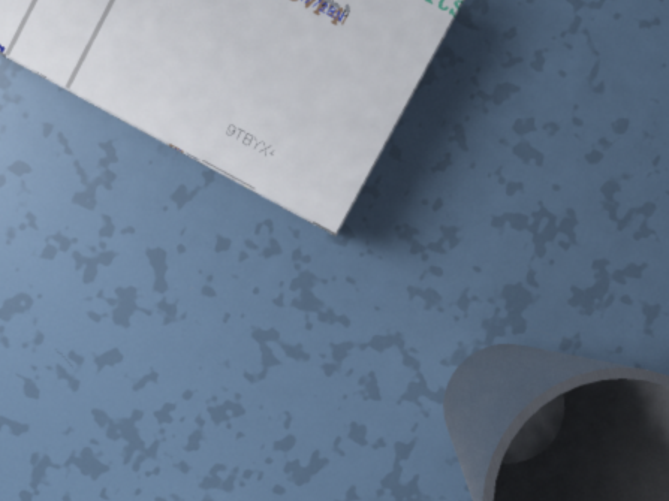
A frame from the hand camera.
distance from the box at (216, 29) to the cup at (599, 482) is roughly 0.22 metres
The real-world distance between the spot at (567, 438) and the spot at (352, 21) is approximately 0.19 metres.
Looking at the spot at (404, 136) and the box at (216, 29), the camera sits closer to the box at (216, 29).
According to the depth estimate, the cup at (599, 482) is 0.25 metres from the camera.
